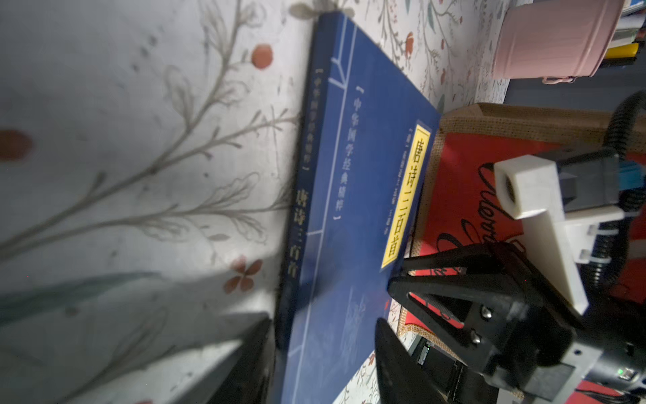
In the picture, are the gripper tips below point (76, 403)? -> No.
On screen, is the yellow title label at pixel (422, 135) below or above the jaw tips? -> The yellow title label at pixel (422, 135) appears above the jaw tips in the image.
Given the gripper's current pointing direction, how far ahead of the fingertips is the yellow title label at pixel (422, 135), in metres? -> Only counting the approach direction, the yellow title label at pixel (422, 135) is forward of the fingertip plane by 0.091 metres.
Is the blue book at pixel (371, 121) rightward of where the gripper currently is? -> yes
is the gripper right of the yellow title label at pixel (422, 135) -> no
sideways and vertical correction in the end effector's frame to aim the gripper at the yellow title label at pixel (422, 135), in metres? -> Aligning the claw with the yellow title label at pixel (422, 135) in the end effector's frame takes 0.067 metres right and 0.057 metres up.
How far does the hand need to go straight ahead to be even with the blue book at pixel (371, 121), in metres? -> Looking down the gripper's axis, the fingertips are behind the blue book at pixel (371, 121) by 0.038 metres.
